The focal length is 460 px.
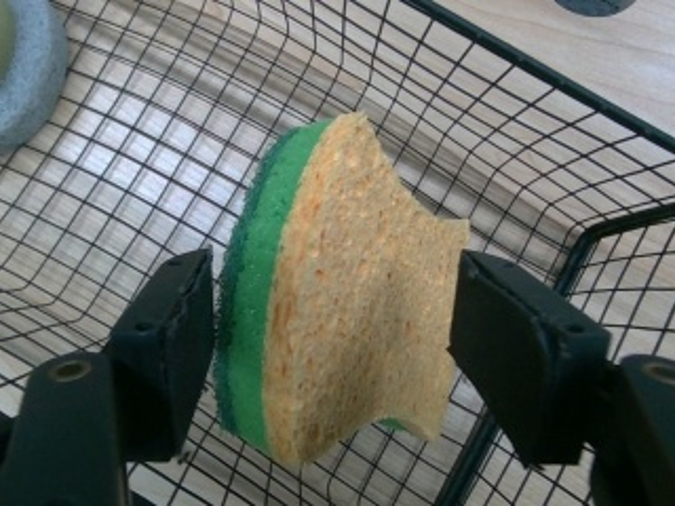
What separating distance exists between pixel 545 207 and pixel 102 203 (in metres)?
0.185

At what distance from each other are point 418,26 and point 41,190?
17.6cm

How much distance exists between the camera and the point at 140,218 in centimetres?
18.3

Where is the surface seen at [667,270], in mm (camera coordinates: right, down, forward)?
(136, 7, 202)

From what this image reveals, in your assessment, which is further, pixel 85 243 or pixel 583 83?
pixel 583 83

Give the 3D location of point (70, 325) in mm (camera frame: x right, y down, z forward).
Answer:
(-107, 29, 175)

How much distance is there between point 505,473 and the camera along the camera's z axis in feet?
0.607

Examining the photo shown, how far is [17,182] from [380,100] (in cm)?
15.7

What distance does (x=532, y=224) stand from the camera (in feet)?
0.651

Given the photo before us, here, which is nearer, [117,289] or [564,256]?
[117,289]

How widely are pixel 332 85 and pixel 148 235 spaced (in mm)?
100

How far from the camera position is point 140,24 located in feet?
0.633

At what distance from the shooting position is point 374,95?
0.199 meters

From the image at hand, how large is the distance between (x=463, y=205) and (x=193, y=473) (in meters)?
0.153

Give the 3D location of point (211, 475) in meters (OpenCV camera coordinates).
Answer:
(-0.049, 0.087, 0.175)

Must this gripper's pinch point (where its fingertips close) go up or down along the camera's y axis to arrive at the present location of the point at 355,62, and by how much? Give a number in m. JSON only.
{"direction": "up", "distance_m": 0.089}

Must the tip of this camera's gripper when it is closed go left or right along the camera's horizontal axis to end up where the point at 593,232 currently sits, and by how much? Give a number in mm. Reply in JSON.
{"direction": "right", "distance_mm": 105}

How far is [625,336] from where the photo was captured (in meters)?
0.191

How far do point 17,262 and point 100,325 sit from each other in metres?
0.044

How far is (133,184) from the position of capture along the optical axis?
185 mm

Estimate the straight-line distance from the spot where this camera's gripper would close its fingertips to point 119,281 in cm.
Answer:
10.9

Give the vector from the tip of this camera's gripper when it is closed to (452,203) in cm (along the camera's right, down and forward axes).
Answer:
(4.9, -2.7, 8.3)

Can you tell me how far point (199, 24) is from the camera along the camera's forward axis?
195 mm

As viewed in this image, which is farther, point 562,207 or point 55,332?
point 562,207

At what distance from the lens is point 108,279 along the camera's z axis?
7.03 inches
